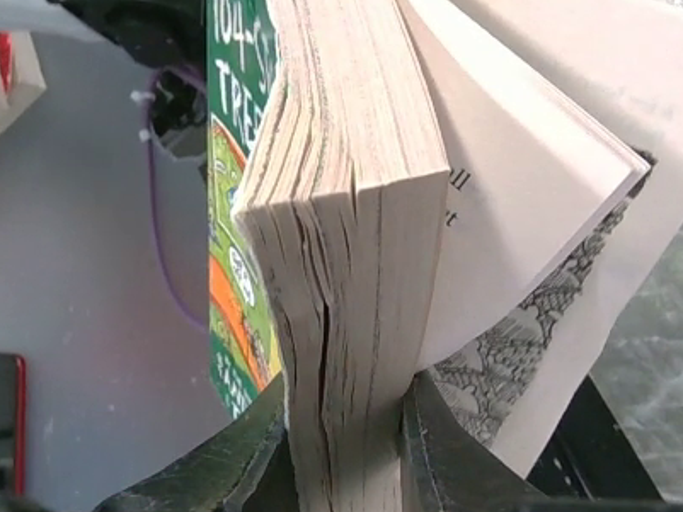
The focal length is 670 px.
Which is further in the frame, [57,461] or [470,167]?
[57,461]

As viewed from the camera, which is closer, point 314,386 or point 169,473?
point 169,473

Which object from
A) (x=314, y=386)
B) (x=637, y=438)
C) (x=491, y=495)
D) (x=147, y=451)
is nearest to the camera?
(x=491, y=495)

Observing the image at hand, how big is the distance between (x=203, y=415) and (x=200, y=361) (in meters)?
0.040

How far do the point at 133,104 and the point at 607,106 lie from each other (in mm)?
493

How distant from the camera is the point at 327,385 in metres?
0.112

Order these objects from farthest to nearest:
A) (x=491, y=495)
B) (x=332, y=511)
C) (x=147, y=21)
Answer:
(x=147, y=21) > (x=332, y=511) > (x=491, y=495)

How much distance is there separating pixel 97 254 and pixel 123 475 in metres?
0.180

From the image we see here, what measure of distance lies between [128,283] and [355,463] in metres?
0.444

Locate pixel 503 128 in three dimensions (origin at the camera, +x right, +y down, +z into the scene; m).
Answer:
(0.030, -0.023, 0.123)

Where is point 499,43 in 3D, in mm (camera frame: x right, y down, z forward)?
(29, -38, 122)

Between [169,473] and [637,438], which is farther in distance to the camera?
[637,438]

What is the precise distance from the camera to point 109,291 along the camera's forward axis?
0.551m

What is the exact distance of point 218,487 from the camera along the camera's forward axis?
0.261 feet

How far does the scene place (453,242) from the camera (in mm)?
136

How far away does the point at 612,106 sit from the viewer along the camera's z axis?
122mm

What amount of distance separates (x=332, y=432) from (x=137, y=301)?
1.452 ft

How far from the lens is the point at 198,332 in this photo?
497 millimetres

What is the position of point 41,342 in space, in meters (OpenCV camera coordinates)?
(-0.261, 0.076, 0.592)

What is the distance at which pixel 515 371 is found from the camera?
14.4 centimetres

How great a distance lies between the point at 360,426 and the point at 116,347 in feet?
1.500

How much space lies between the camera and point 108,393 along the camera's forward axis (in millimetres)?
543

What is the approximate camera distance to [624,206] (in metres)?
0.121
